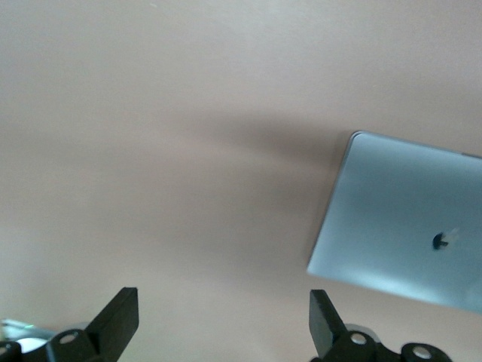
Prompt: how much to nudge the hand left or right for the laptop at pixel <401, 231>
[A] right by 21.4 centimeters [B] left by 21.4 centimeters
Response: A

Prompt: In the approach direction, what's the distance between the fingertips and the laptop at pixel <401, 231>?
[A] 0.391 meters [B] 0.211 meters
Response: B

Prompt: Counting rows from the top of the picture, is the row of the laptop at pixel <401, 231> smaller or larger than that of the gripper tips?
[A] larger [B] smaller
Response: B

